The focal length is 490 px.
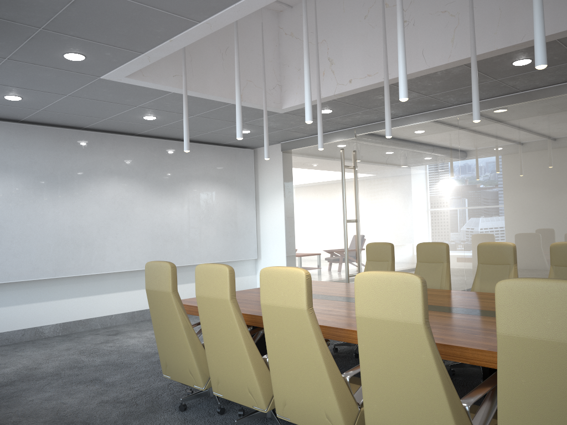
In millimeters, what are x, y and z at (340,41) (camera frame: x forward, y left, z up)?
(6773, -791, 2356)

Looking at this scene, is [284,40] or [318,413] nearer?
[318,413]

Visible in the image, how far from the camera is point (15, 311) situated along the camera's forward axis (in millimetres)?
7729

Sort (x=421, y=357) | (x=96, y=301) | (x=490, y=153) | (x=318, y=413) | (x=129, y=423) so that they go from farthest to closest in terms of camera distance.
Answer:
(x=96, y=301), (x=490, y=153), (x=129, y=423), (x=318, y=413), (x=421, y=357)

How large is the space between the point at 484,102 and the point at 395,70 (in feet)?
7.06

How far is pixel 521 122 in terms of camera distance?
7.17 meters

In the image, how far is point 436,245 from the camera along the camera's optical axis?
6210mm

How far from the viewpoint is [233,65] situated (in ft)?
22.8

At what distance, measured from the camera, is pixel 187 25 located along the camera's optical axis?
4.40 m

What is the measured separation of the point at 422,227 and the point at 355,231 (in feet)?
4.60

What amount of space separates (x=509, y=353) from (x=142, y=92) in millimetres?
5572

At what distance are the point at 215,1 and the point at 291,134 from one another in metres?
5.90

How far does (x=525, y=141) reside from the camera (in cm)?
712

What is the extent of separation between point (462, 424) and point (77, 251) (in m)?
7.19

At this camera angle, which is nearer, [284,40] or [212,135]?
[284,40]

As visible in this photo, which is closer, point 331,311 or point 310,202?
point 331,311

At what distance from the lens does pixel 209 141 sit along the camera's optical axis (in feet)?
33.5

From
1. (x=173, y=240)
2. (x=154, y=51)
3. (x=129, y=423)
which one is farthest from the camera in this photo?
(x=173, y=240)

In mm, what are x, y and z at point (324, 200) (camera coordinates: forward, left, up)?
(9821, -825, 249)

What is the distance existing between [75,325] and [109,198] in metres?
2.24

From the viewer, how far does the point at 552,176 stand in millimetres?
6876

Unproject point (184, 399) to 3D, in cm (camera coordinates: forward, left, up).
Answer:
(457, 92, -174)

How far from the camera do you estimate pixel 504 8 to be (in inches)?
205
